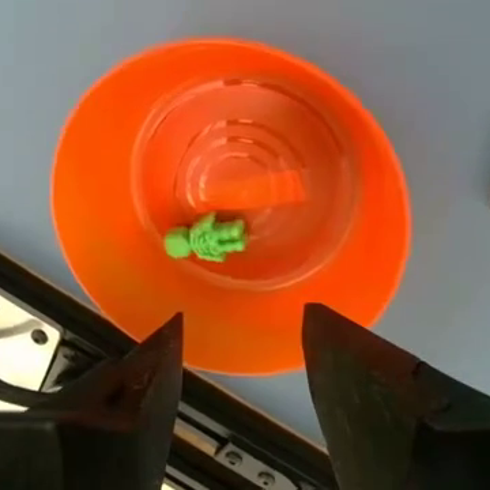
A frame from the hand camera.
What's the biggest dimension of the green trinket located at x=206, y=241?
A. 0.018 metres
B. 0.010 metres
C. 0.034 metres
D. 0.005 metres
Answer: C
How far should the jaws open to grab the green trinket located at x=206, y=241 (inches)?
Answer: 0.8 inches
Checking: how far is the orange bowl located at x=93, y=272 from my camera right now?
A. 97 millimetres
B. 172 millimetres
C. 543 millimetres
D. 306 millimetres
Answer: B
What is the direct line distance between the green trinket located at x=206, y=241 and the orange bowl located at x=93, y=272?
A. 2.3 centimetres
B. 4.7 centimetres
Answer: B
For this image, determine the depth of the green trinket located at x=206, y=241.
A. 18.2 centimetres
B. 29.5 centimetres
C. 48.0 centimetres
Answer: A
